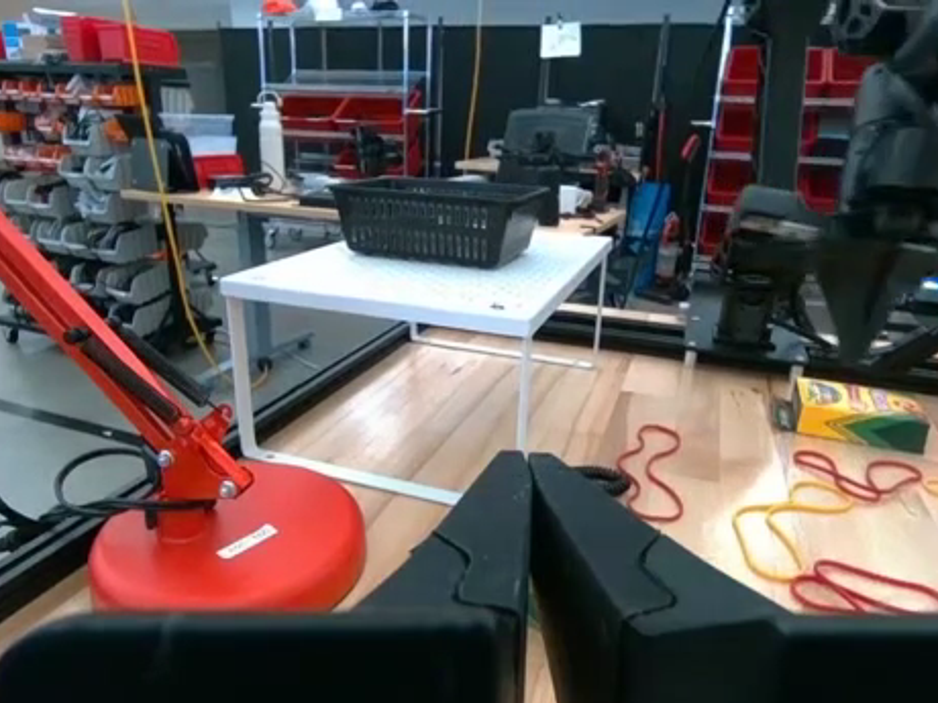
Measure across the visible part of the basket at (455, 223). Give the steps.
True span ~ 15.3 cm
Opposite edges: (339, 215), (533, 228)
Span in pixels = sqrt((533 - 339)**2 + (228 - 215)**2) = 194 px
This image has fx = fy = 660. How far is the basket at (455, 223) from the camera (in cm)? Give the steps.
Depth = focal length * true span / span in pixels = 660 * 15.3 / 194 = 52.1 cm
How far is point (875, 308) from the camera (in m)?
0.413
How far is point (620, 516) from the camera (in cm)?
8.0
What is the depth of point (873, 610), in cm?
35.7
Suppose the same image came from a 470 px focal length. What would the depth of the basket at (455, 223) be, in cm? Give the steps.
Depth = focal length * true span / span in pixels = 470 * 15.3 / 194 = 37.1 cm
